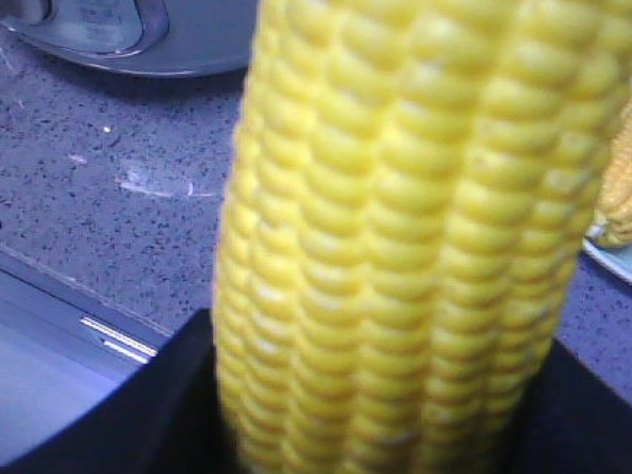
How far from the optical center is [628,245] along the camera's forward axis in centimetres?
34.7

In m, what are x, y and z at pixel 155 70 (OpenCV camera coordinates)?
(-0.077, -0.081, 0.347)

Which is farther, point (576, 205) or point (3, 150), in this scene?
point (3, 150)

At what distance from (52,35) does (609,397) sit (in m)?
0.313

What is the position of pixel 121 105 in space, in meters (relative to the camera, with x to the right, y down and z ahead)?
(-0.103, -0.070, 0.383)

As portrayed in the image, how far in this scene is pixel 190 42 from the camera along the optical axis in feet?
1.153

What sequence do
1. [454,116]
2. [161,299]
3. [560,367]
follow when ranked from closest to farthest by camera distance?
[454,116]
[560,367]
[161,299]

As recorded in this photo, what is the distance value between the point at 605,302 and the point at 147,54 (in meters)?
0.249

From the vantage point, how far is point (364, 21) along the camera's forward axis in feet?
0.228

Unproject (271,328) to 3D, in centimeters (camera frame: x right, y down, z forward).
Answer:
(-0.5, 1.1, 8.5)

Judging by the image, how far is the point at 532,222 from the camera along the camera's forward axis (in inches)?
3.06

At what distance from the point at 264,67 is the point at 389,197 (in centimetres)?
2.1

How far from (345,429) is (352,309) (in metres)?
0.017

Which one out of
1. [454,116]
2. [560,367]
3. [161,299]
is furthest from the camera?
[161,299]

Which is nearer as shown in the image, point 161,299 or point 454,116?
point 454,116

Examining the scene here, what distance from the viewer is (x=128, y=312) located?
0.339 meters

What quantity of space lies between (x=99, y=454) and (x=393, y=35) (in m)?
0.052

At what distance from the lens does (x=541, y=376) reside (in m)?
0.092

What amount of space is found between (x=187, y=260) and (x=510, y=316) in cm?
28.0

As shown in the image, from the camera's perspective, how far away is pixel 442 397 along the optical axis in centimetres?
8.6

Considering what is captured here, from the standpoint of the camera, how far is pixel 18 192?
363mm

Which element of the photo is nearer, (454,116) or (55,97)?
(454,116)

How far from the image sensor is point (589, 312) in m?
0.340
